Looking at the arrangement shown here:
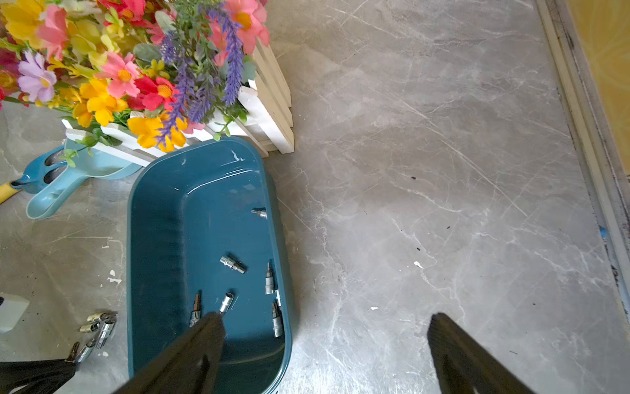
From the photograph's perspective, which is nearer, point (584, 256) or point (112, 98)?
point (112, 98)

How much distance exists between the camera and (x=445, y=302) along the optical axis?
24.1cm

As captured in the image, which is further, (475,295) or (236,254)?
(236,254)

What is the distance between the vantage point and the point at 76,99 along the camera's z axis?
178 millimetres

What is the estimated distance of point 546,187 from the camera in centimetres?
24.7

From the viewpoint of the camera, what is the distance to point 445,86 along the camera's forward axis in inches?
11.49

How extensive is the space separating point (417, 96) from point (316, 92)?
139mm

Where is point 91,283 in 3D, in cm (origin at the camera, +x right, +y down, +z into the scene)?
(-33.0, 11.4, 31.6)

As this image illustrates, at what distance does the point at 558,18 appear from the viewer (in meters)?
0.285

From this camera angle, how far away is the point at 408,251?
0.257 m

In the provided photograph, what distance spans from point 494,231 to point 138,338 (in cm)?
39.1

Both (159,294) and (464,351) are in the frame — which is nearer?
(464,351)

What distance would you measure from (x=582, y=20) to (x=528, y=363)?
393 mm

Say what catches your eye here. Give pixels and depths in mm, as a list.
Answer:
- flower planter (269, 102): 230 mm

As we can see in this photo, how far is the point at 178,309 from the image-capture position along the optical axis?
0.274 m

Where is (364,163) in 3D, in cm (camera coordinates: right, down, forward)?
(5.5, -4.1, 28.8)

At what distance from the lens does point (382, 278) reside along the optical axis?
256 mm

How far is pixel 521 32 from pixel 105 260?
644 mm
